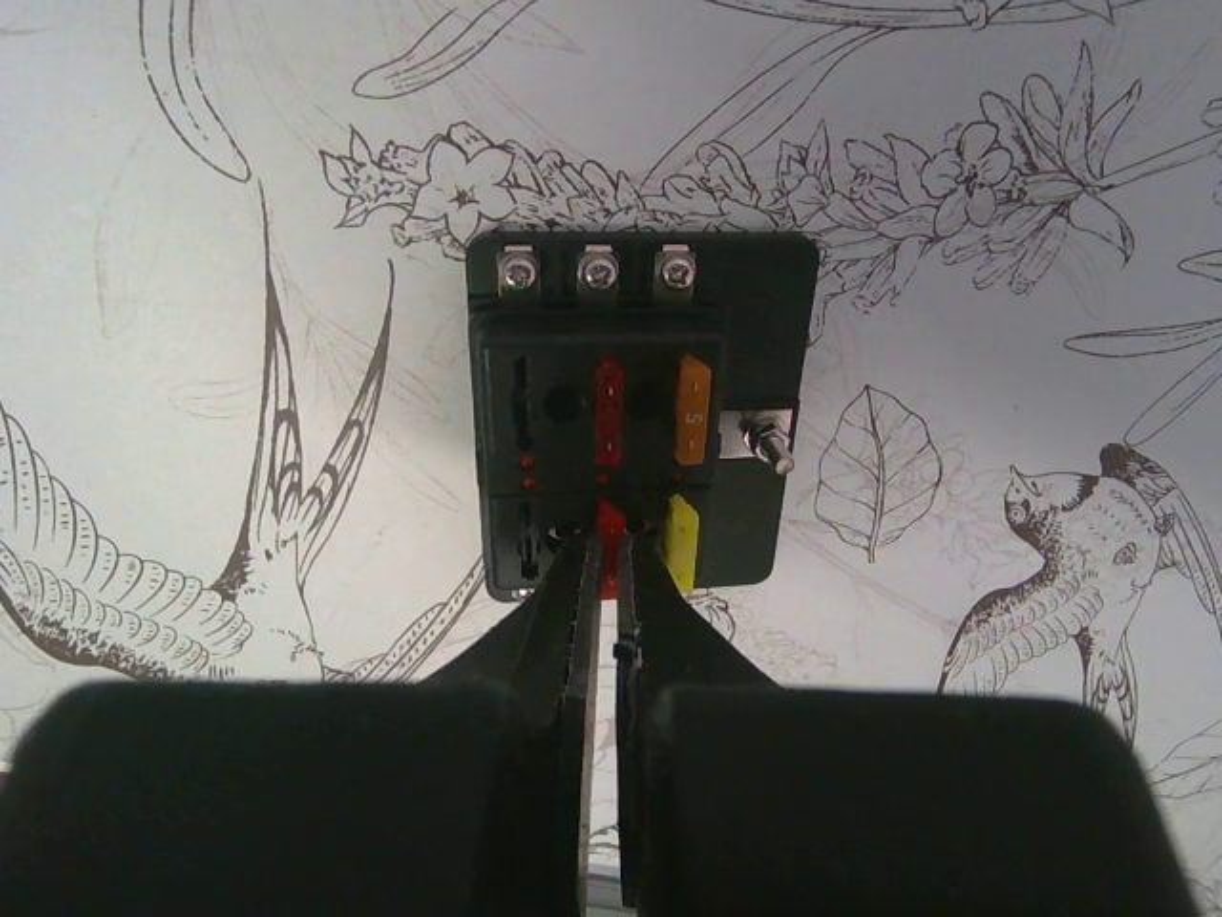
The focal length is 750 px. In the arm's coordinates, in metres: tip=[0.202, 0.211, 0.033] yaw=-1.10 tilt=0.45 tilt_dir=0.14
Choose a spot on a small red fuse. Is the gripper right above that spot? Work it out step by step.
Small red fuse: pixel (608, 518)
Going straight down, the gripper lands at: (574, 489)
Error right in the picture: about 0.004 m
Error up in the picture: about 0.007 m, after correcting for the viewing angle (in raw pixels, the point is below the landing spot)
Picture right, in the arm's axes = (cos(yaw), sin(yaw)) = (cos(-1.10), sin(-1.10)) = (0.454, -0.891)
Picture up, in the arm's axes = (-sin(yaw), cos(yaw)) = (0.891, 0.454)
Move = error right * picture right + error up * picture up = 0.004 * (0.454, -0.891) + 0.007 * (0.891, 0.454) = (0.008, 0.000) m
Target = tip + move = (0.202, 0.211) + (0.008, 0.000) = (0.210, 0.211) m
Distance to move = sqrt(0.008^2 + 0.000^2) = 0.008 m
Lined up (within 0.02 m)? 0.008 < 0.02, so yes
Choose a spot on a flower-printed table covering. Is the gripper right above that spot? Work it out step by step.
Flower-printed table covering: pixel (193, 287)
Going straight down, the gripper lands at: (574, 489)
Error right in the picture: about -0.071 m
Error up in the picture: about 0.050 m
Picture right, in the arm's axes = (cos(yaw), sin(yaw)) = (cos(-1.10), sin(-1.10)) = (0.454, -0.891)
Picture up, in the arm's axes = (-sin(yaw), cos(yaw)) = (0.891, 0.454)
Move = error right * picture right + error up * picture up = -0.071 * (0.454, -0.891) + 0.050 * (0.891, 0.454) = (0.012, 0.086) m
Target = tip + move = (0.202, 0.211) + (0.012, 0.086) = (0.214, 0.297) m
Distance to move = sqrt(0.012^2 + 0.086^2) = 0.087 m
Lined up (within 0.02 m)? 0.087 >= 0.02, so no
